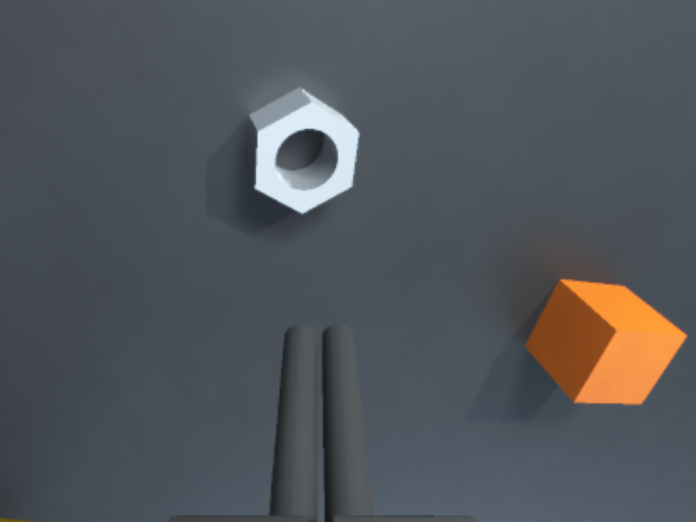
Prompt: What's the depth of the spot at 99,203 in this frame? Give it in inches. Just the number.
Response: 8.9

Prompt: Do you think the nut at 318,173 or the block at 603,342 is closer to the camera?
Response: nut

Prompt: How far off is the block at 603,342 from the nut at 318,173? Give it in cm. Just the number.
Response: 16.3

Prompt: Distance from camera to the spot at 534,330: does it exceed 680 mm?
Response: No.

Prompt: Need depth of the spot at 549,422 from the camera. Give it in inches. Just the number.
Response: 15.3

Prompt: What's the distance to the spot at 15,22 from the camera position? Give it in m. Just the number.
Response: 0.186

